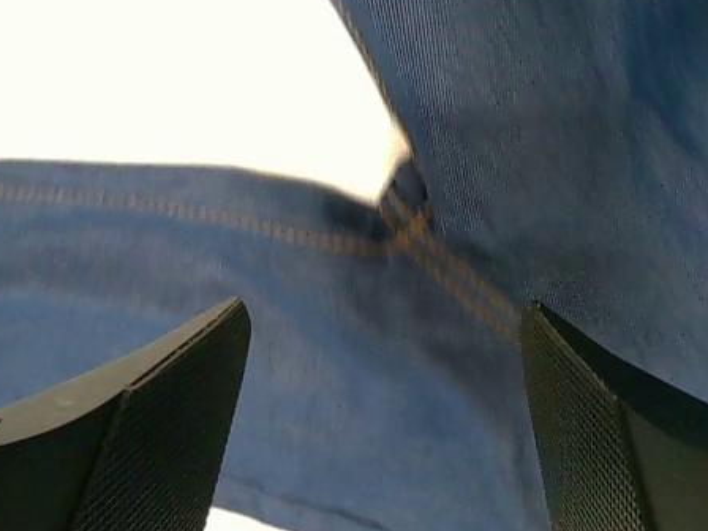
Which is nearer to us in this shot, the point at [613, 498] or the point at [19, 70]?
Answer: In this photo, of the point at [613, 498] and the point at [19, 70], the one closer to the camera is the point at [613, 498].
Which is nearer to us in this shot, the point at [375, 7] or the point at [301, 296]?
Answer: In this photo, of the point at [375, 7] and the point at [301, 296], the one closer to the camera is the point at [375, 7].
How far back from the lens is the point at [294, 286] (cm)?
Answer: From the viewpoint of this photo, the point at [294, 286] is 24.7 cm away.
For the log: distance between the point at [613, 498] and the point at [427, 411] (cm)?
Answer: From the point at [613, 498] to the point at [427, 411] it is 19.7 cm.
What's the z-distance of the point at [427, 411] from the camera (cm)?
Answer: The point at [427, 411] sits 27.5 cm from the camera.
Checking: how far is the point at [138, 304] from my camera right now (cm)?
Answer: Looking through the camera, the point at [138, 304] is about 27.6 cm away.
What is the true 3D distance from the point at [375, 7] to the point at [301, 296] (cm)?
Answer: The segment joining the point at [375, 7] and the point at [301, 296] has a length of 11.8 cm.
